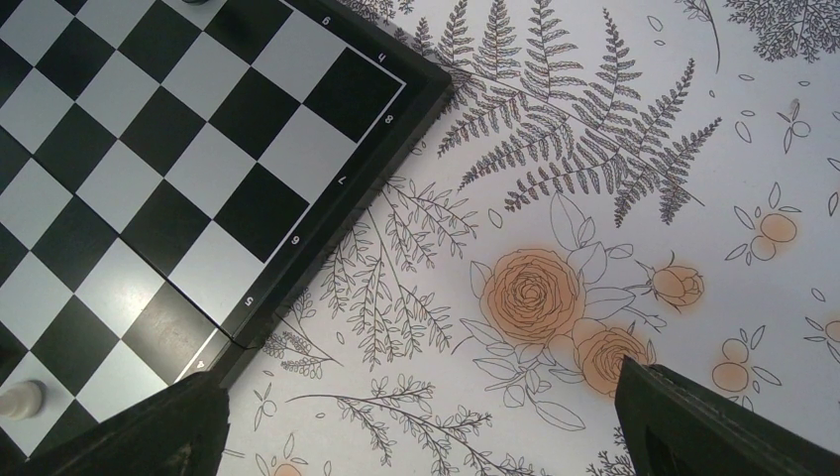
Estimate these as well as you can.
For the fingers to line up with the board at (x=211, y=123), the hand should shift 9.9 cm to the left.
In camera coordinates, the board has a depth of 18.8 cm.
In image space, the end effector points at the board after moving up.
